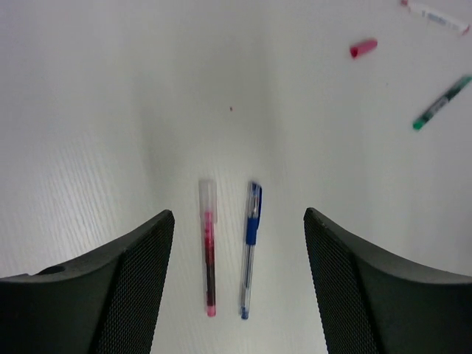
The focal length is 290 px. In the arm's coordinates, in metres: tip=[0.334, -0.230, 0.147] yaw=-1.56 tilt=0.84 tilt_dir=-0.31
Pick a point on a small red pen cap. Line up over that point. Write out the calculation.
Small red pen cap: at (363, 47)
Going straight down, the gripper lands at: (190, 185)
Error right in the image ≈ 0.193 m
Error up in the image ≈ 0.148 m
Image right, in the arm's axes = (cos(yaw), sin(yaw)) = (cos(-1.56), sin(-1.56)) = (0.011, -1.000)
Image up, in the arm's axes = (-sin(yaw), cos(yaw)) = (1.000, 0.011)
Move = error right · image right + error up · image up = 0.193 · (0.011, -1.000) + 0.148 · (1.000, 0.011) = (0.150, -0.191) m
Goal = tip + move = (0.334, -0.230) + (0.150, -0.191) = (0.484, -0.421) m
Length of the move = √(0.150² + (-0.191)²) = 0.243 m
Lined up already (within 0.02 m)? 0.243 ≥ 0.02, so no
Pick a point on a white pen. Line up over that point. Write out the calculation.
White pen: at (435, 15)
Going straight down, the gripper lands at: (190, 185)
Error right in the image ≈ 0.307 m
Error up in the image ≈ 0.201 m
Image right, in the arm's axes = (cos(yaw), sin(yaw)) = (cos(-1.56), sin(-1.56)) = (0.011, -1.000)
Image up, in the arm's axes = (-sin(yaw), cos(yaw)) = (1.000, 0.011)
Move = error right · image right + error up · image up = 0.307 · (0.011, -1.000) + 0.201 · (1.000, 0.011) = (0.204, -0.305) m
Goal = tip + move = (0.334, -0.230) + (0.204, -0.305) = (0.538, -0.535) m
Length of the move = √(0.204² + (-0.305)²) = 0.367 m
Lined up already (within 0.02 m)? 0.367 ≥ 0.02, so no
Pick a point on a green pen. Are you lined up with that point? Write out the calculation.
Green pen: at (441, 102)
Going straight down, the gripper lands at: (190, 185)
Error right in the image ≈ 0.327 m
Error up in the image ≈ 0.096 m
Image right, in the arm's axes = (cos(yaw), sin(yaw)) = (cos(-1.56), sin(-1.56)) = (0.011, -1.000)
Image up, in the arm's axes = (-sin(yaw), cos(yaw)) = (1.000, 0.011)
Move = error right · image right + error up · image up = 0.327 · (0.011, -1.000) + 0.096 · (1.000, 0.011) = (0.100, -0.326) m
Goal = tip + move = (0.334, -0.230) + (0.100, -0.326) = (0.434, -0.556) m
Length of the move = √(0.100² + (-0.326)²) = 0.341 m
Lined up (within 0.02 m)? 0.341 ≥ 0.02, so no
